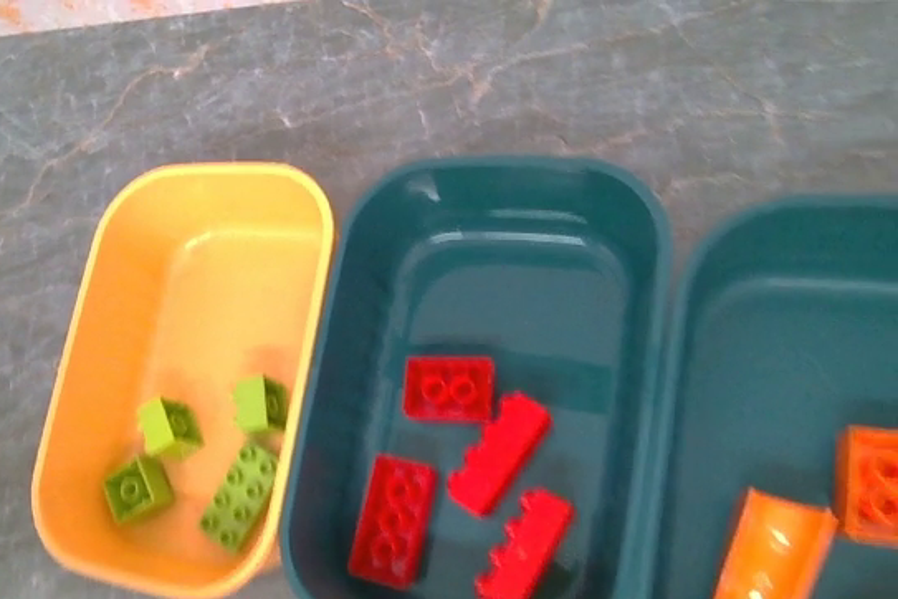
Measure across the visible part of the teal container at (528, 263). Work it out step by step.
True size ≈ 25.6 cm
Edges: (306, 395), (832, 459)
Apparent size = √((832 − 306)² + (459 − 395)²) = 530 px
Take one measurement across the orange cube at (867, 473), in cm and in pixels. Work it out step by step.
True size ≈ 5.0 cm
Edges: (867, 427), (867, 541)
Apparent size = 541 − 427 = 114 px
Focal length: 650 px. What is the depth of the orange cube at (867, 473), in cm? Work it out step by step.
Distance = focal length × true size ÷ apparent size = 650 × 5.0 ÷ 114 = 28.5 cm
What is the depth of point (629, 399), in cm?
32.1
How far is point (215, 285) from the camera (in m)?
0.439
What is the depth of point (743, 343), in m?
0.327
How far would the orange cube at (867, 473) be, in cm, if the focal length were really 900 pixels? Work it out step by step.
Distance = focal length × true size ÷ apparent size = 900 × 5.0 ÷ 114 = 39.5 cm
